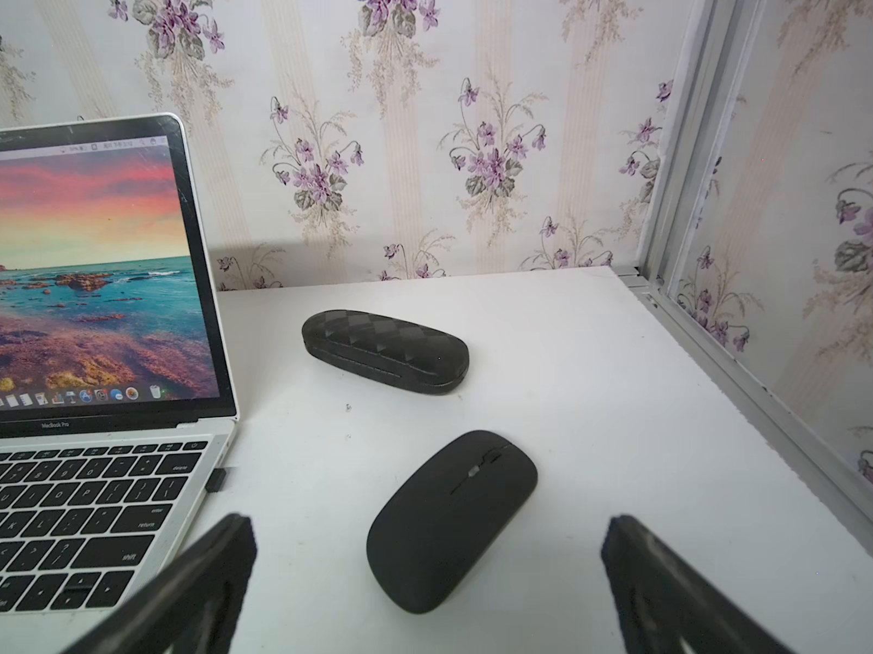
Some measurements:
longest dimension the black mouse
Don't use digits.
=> Four inches
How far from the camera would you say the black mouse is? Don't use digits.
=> Eight inches
